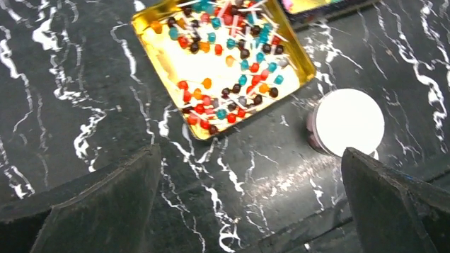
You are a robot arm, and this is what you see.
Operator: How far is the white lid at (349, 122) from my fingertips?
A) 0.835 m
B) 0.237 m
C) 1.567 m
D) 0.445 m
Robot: B
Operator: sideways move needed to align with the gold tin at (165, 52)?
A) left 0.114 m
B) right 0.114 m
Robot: A
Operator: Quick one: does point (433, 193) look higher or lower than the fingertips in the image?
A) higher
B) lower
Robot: B
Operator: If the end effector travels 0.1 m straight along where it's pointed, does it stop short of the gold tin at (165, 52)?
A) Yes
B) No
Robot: A
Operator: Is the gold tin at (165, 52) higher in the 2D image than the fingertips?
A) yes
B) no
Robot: A
